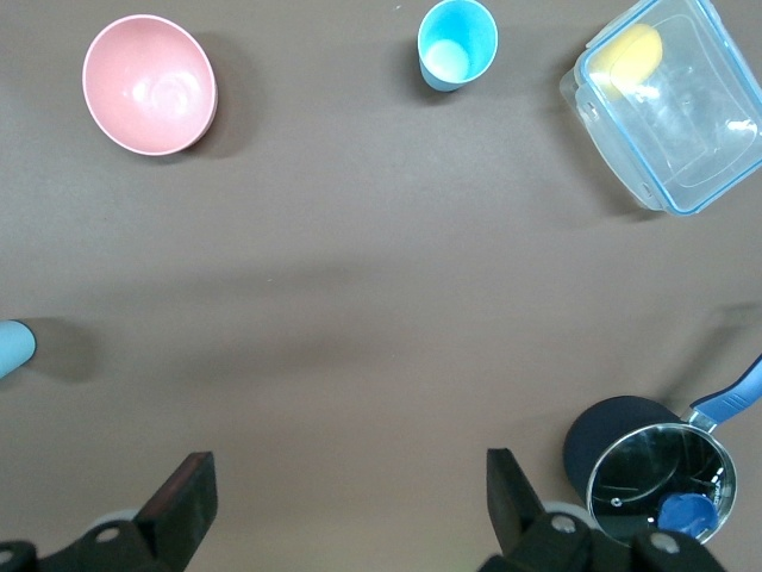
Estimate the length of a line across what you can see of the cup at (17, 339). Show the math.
True size ≈ 5.5 cm
Edges: (17, 322), (17, 367)
Size in pixels = 367 − 322 = 45 px
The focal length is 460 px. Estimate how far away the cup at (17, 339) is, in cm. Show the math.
Depth = focal length × true size / size in pixels = 460 × 5.5 / 45 = 56.2 cm
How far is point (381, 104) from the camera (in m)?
0.520
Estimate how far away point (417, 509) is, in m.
0.618
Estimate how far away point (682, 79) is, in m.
0.467
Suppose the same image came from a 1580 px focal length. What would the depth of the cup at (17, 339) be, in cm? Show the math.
Depth = focal length × true size / size in pixels = 1580 × 5.5 / 45 = 193.1 cm
